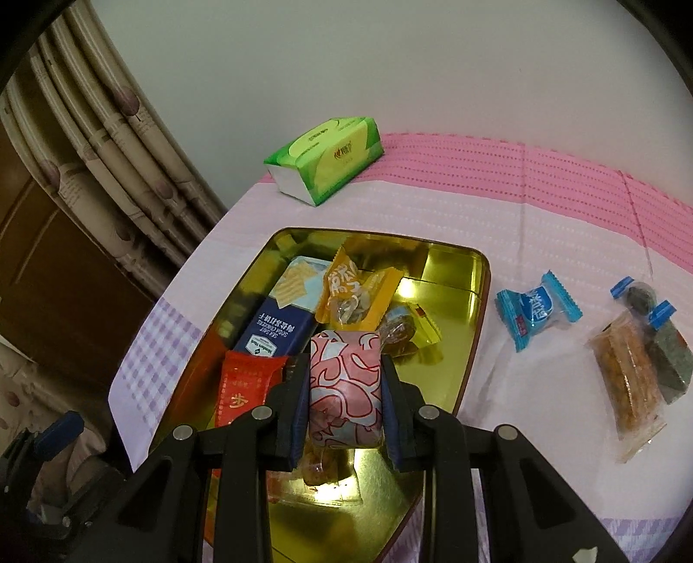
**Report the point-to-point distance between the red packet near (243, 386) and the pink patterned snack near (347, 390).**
11.1 cm

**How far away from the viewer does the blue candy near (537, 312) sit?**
13.7 cm

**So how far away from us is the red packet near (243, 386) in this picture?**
17.6 cm

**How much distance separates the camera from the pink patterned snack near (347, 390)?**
10.0 cm

